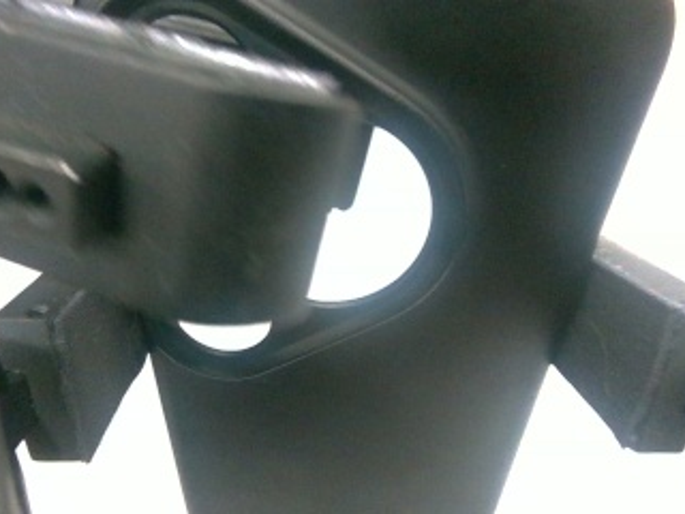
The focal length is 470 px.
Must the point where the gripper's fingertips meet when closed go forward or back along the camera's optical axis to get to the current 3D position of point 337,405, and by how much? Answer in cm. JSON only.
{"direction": "back", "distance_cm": 2.6}

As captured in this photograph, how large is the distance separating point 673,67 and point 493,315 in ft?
0.983

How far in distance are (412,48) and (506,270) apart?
0.124 ft

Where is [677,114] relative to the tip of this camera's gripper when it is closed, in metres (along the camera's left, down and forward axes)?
(-0.185, -0.085, 0.159)

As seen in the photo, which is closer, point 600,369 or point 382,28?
point 382,28

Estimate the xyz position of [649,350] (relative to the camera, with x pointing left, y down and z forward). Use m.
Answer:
(-0.046, 0.014, 0.073)

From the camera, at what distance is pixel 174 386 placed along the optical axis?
0.278 ft

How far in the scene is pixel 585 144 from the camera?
7.1cm

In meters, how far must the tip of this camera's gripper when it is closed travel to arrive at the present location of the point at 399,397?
0.034

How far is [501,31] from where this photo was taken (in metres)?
0.063

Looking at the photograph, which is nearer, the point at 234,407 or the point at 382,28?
the point at 382,28

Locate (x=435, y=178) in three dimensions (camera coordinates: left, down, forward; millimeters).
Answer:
(-14, -12, 70)

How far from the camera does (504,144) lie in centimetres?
7.0

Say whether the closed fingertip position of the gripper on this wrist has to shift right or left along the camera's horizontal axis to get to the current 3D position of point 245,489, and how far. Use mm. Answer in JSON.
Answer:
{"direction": "left", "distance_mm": 20}

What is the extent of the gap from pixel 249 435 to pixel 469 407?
1.67 inches

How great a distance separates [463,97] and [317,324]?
0.042 m

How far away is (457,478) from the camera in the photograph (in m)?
0.098

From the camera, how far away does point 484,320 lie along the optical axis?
0.081 metres

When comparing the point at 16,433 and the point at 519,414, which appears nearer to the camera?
the point at 16,433

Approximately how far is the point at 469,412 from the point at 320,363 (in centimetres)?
3.1

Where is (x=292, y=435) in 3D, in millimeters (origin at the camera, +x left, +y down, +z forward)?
(10, 35, 89)

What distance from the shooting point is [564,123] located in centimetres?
6.9

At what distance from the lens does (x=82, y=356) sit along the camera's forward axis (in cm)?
6.7

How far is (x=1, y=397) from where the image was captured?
60 millimetres

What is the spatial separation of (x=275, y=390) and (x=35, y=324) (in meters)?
0.041
